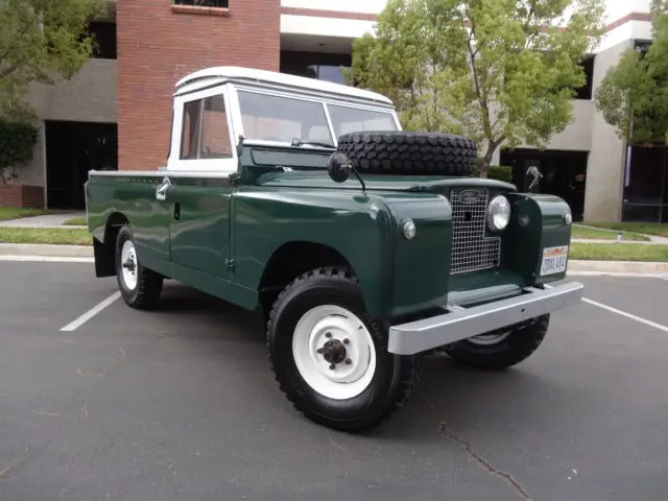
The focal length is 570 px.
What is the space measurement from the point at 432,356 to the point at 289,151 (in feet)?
6.63

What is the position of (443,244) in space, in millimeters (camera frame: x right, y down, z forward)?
(570, -30, 2965)

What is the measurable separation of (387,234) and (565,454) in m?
1.53

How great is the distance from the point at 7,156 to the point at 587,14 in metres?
15.6

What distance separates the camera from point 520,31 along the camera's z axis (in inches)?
464

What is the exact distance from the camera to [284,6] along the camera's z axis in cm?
1677

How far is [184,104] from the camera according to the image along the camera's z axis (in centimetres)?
491

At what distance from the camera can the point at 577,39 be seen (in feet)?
41.5

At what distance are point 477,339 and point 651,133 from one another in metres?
13.7

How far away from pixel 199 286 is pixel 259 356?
0.74m

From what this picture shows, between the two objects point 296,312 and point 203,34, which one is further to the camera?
point 203,34

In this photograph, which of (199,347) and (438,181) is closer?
(438,181)

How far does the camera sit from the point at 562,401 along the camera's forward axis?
3746mm

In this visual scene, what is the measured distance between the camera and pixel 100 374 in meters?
3.98

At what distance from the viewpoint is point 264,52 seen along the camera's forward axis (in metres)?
13.8

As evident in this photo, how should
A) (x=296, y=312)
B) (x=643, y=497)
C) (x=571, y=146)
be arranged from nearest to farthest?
(x=643, y=497)
(x=296, y=312)
(x=571, y=146)

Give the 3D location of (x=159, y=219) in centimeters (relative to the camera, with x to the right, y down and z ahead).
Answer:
(-148, -26, 479)

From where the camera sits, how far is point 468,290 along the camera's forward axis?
340cm

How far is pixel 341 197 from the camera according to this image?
3037 millimetres

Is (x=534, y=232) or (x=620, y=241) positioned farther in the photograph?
(x=620, y=241)

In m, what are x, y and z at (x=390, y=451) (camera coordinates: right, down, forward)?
(0.30, 1.05, 2.97)

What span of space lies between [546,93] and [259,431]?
38.3ft

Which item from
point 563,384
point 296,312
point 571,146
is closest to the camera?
point 296,312
